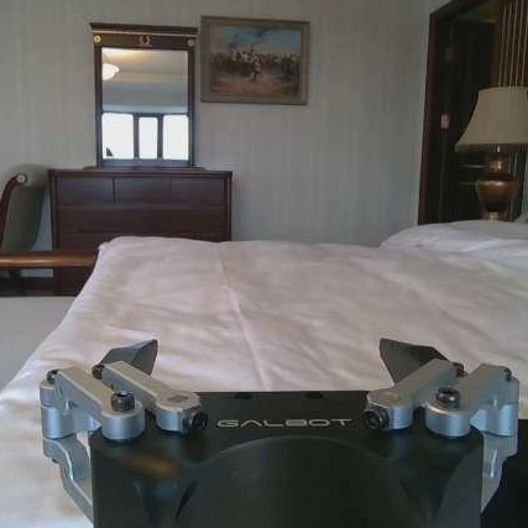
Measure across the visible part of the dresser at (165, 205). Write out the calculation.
Actual span ≈ 113.4 cm
Edges: (50, 209), (231, 203)
Span in pixels = √((231 − 50)² + (209 − 203)²) = 181 px
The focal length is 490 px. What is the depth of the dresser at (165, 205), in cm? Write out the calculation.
Distance from the camera = focal length × actual span / span in pixels = 490 × 113.4 / 181 = 307.0 cm
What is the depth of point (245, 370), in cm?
57.2
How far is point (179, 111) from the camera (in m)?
3.52
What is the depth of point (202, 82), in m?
3.53
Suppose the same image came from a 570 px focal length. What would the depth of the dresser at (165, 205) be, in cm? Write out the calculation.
Distance from the camera = focal length × actual span / span in pixels = 570 × 113.4 / 181 = 357.1 cm
